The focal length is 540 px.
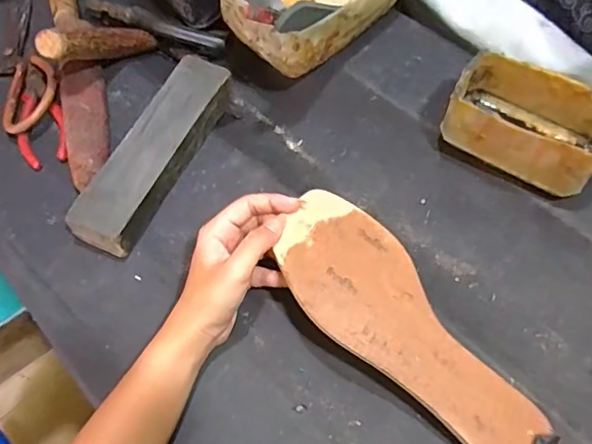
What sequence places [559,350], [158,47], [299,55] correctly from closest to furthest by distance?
[559,350] < [299,55] < [158,47]

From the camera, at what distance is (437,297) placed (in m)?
0.438

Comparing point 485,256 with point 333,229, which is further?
point 485,256

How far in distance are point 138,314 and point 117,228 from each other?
70 mm

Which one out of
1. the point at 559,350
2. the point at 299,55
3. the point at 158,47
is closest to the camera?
the point at 559,350

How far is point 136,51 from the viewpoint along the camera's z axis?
547mm

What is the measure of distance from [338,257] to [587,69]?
437 mm

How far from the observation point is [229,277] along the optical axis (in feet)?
1.186

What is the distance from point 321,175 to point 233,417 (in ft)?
0.796

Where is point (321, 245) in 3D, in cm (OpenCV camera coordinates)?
(1.8, 1.7, 38.8)

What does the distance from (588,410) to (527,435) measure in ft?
0.260

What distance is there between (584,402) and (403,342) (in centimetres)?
16.0

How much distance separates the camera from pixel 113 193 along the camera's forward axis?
42.9 centimetres

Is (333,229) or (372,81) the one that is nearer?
(333,229)

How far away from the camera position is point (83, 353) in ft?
1.308

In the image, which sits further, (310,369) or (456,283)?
(456,283)

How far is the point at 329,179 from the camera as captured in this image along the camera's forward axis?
52.0 centimetres

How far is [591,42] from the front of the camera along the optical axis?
58.8cm

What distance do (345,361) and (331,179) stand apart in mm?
187

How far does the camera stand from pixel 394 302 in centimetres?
37.5

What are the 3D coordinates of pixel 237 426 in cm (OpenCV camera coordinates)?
(-4.1, 14.4, 37.7)

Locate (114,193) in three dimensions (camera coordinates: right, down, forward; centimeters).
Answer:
(-14.6, -2.3, 42.9)

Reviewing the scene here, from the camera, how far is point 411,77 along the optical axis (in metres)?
0.522
